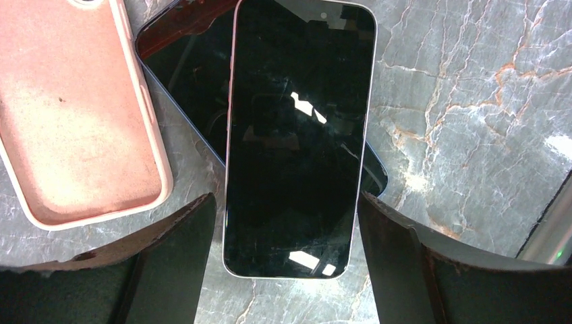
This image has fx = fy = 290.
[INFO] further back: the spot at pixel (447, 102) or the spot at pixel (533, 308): the spot at pixel (447, 102)
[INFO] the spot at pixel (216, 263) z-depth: 0.17 meters
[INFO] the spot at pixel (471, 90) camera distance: 0.17 meters
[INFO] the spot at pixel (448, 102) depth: 0.17 meters
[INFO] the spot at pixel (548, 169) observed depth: 0.18 meters
